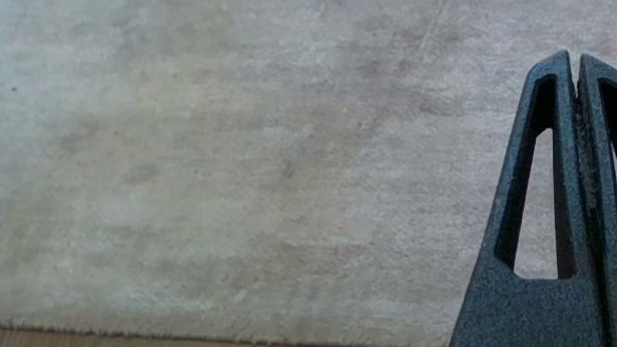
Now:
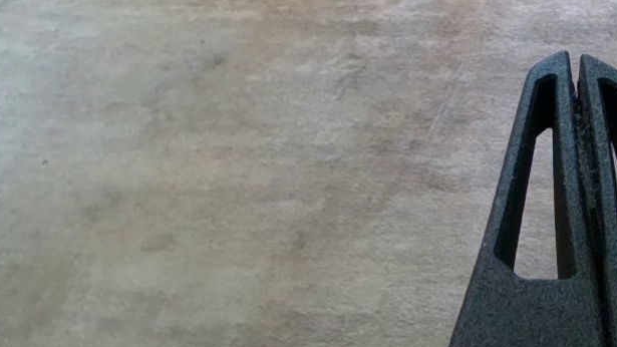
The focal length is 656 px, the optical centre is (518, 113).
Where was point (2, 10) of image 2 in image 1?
out of view
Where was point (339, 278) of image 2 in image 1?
[331, 208]
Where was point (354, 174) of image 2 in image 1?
[342, 97]
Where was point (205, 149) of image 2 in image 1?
[183, 73]
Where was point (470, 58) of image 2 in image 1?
out of view
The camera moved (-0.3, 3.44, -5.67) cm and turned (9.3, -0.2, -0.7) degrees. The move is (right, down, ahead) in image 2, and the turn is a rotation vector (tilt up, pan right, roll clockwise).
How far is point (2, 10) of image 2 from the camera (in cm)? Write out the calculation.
Same point in image 1: out of view, so can't triangulate
Depth ≈ 121.3 cm
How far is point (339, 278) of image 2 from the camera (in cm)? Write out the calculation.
Same point in image 1: (331, 208)
Lens distortion: small
Corrected for the turn = (331, 208) rotated by (-9.3, 0.2, 0.7) degrees = (325, 318)
Disparity in y = 318 - 278 = 40 px
Pixels from centre = 318 - 113 = 205 px
Depth = (focal length · move down - pixels from centre · move ahead) / disparity = (656 · 3.44 - 205 · (-5.67)) / 40 = (2256.64 - (-1162.35)) / 40 = 3418.99 / 40 = 85.5 cm
